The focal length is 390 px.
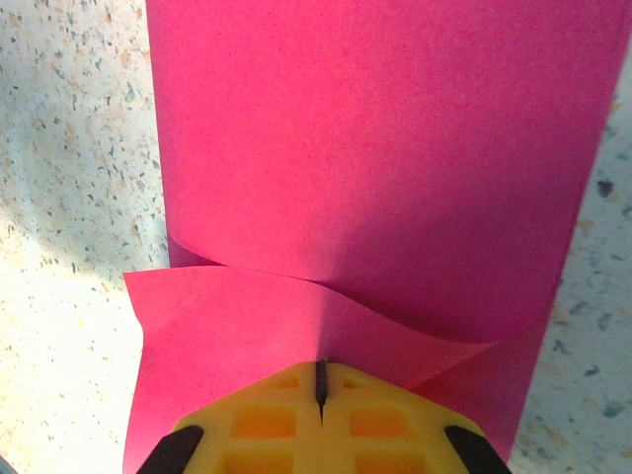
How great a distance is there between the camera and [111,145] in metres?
0.11

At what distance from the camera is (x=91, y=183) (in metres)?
0.12

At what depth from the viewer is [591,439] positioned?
0.07m

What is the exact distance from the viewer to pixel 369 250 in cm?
7.9

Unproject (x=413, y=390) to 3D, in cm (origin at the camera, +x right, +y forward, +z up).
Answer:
(2.1, 8.3, -3.2)

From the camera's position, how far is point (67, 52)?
11.3 centimetres

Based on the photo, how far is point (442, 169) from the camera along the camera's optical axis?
68 millimetres

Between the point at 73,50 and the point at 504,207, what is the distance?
0.404ft

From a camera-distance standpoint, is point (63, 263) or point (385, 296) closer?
point (385, 296)

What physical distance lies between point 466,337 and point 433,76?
0.158 ft

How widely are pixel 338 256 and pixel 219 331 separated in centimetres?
4.4

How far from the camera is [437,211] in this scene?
71 millimetres

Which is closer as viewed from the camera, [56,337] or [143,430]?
[143,430]

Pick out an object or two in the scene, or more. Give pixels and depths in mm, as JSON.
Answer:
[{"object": "sheet", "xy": [375, 148], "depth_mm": 73}]

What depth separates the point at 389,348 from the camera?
83 millimetres

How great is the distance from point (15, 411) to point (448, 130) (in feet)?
0.95

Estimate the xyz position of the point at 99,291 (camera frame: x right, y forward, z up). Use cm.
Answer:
(-8.0, 14.1, -1.9)

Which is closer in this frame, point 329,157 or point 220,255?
point 329,157
